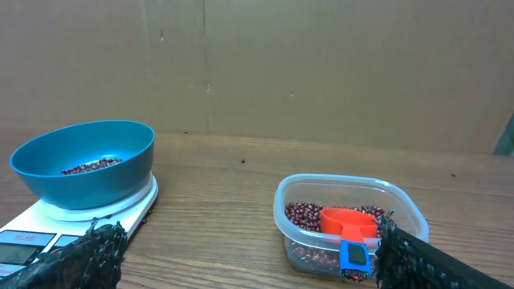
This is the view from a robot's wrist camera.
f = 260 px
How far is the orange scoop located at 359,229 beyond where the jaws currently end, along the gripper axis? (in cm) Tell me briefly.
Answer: Approx. 13 cm.
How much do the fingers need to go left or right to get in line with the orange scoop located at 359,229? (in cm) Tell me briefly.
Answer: 10 cm to the right, approximately.
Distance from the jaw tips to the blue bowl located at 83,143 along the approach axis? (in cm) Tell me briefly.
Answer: Around 30 cm forward.
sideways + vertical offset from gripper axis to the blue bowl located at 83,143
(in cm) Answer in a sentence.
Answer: It's 28 cm to the left and 10 cm down in the gripper's frame.
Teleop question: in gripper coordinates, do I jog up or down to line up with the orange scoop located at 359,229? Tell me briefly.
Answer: Go down.
